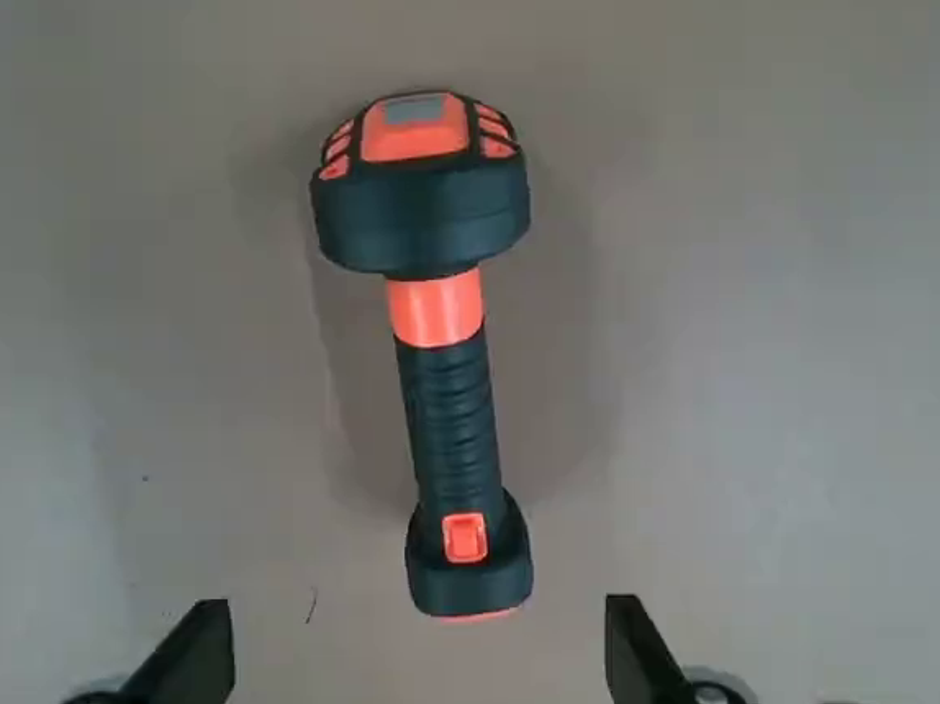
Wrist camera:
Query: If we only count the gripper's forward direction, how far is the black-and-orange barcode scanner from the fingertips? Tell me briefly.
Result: 3.9 cm in the pointing direction.
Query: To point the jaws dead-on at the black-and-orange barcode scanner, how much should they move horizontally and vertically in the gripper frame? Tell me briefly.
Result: 0.3 cm left and 10.7 cm up.
